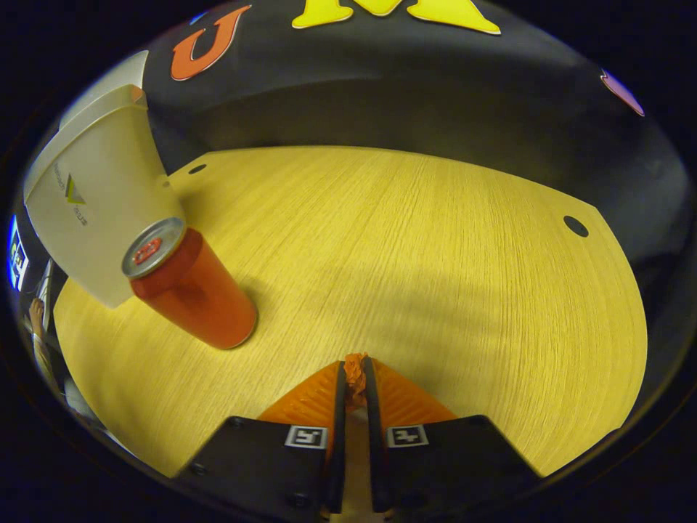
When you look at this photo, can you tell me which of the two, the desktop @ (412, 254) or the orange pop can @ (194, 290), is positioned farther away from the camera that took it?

The desktop

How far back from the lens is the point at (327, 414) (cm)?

7.8 cm

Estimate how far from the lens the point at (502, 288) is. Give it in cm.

19.4 cm

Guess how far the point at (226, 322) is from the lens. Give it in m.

0.154 m

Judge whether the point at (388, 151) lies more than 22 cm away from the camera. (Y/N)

Y

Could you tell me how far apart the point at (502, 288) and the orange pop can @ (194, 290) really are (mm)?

262 mm

